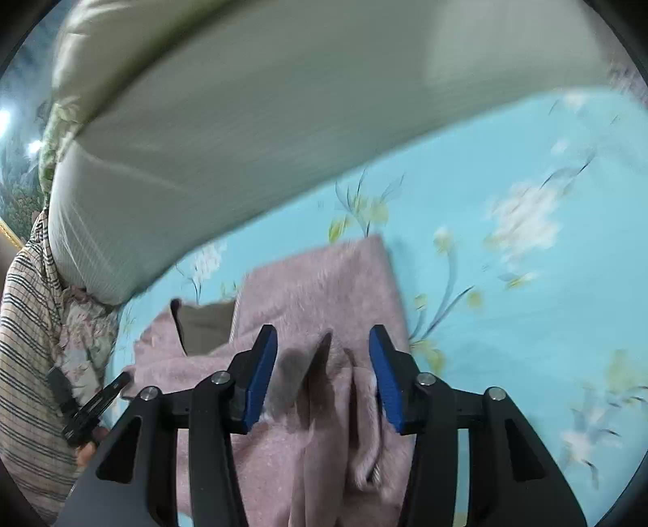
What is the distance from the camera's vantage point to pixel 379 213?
9.14 inches

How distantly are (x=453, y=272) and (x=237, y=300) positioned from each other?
0.224 meters

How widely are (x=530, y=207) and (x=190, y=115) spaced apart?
357 millimetres

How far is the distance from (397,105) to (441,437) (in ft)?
0.967

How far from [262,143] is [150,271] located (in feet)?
1.226

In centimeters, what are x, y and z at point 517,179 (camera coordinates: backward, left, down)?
(-16.1, -17.5, -7.7)

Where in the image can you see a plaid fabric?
(24, 365)

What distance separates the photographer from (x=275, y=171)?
0.972 ft

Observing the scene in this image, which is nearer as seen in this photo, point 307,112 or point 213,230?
point 307,112

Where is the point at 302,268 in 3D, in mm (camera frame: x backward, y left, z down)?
(-233, 19, 4)

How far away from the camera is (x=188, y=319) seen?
1.021 ft

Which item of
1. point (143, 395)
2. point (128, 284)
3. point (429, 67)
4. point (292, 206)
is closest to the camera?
point (143, 395)

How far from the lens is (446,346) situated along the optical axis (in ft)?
0.467

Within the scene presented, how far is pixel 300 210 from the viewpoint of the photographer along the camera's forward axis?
30.6 cm

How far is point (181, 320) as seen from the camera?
1.047 ft

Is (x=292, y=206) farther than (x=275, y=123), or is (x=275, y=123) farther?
(x=292, y=206)

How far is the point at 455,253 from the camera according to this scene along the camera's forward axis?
169 mm

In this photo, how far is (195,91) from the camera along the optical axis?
20.0 centimetres
